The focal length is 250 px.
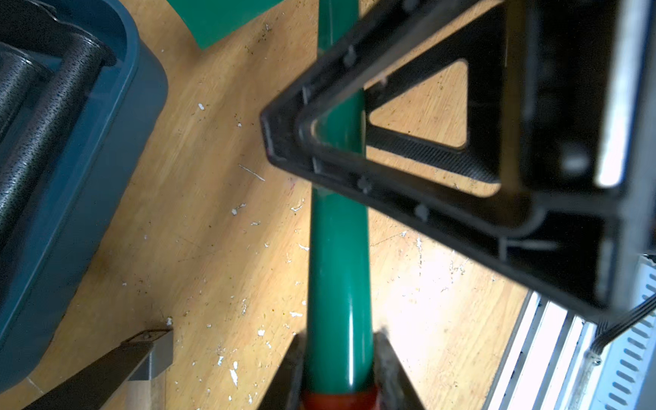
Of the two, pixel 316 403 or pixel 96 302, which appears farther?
pixel 96 302

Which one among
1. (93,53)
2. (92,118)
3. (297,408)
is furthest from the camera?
(92,118)

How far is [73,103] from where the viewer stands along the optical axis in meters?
0.24

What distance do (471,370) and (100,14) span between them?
45.1 centimetres

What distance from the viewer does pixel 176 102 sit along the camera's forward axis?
10.65 inches

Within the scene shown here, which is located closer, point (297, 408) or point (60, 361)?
point (297, 408)

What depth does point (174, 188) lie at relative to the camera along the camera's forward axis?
0.867 ft

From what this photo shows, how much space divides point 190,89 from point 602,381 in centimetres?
50.8

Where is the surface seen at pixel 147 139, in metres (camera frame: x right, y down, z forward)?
(-0.181, -0.062, 0.256)

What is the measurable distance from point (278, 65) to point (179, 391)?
324 mm

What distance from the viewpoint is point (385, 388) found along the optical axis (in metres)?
0.06

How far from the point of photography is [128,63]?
7.86 inches

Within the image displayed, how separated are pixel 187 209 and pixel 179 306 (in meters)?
0.09

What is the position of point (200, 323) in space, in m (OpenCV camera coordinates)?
(-0.126, 0.110, 0.256)

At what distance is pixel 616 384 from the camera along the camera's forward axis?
0.828ft

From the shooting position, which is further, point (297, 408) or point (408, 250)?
point (408, 250)

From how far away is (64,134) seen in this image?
0.24 m

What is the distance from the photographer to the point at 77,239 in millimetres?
216

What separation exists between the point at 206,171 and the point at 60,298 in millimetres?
157

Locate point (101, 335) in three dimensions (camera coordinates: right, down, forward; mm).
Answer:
(-221, 119, 253)

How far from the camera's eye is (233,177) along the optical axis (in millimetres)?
266

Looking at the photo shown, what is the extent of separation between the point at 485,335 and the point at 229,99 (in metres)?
0.35

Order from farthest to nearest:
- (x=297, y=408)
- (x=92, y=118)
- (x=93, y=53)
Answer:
(x=92, y=118) > (x=93, y=53) > (x=297, y=408)
